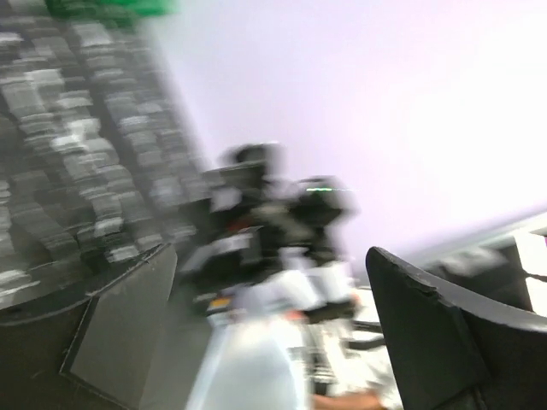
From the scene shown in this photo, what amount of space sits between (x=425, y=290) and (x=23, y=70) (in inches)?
16.77

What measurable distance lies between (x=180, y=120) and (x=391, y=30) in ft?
1.799

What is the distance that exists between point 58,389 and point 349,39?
2.916 ft

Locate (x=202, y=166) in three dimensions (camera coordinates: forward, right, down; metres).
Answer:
(0.788, -0.172, -0.097)

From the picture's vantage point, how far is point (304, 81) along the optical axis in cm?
82.5

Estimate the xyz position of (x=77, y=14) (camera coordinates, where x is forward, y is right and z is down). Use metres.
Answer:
(0.489, -0.293, -0.288)

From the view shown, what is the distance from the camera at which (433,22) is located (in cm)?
79.5

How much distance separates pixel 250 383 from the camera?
593 mm

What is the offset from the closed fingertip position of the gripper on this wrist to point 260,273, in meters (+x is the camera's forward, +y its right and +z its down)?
(0.384, -0.022, 0.086)

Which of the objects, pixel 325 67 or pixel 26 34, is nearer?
pixel 26 34

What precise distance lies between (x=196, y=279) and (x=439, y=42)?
790mm

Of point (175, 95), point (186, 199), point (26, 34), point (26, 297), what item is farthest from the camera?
point (175, 95)

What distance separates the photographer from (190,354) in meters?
0.439

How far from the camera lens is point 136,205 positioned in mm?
454

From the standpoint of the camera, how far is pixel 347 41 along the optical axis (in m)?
0.805

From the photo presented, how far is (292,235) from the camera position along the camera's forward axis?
0.495 m

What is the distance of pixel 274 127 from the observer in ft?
2.784

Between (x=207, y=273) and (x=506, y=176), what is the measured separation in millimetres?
827

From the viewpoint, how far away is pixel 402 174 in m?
0.880

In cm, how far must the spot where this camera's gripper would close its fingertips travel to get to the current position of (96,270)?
26.6

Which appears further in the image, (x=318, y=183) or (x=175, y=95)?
(x=175, y=95)

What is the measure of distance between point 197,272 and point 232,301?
8.1cm

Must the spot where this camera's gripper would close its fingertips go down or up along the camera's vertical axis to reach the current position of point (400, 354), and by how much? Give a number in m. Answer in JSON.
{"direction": "down", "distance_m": 0.030}

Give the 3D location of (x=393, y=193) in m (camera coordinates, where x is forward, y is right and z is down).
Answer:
(0.894, 0.319, -0.040)

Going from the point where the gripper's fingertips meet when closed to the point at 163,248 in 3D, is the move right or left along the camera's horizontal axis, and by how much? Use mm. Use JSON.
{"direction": "left", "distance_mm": 43}

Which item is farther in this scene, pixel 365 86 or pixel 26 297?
pixel 365 86

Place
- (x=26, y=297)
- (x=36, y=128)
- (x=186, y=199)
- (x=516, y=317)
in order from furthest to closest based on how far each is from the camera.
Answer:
(x=186, y=199) > (x=36, y=128) > (x=26, y=297) > (x=516, y=317)
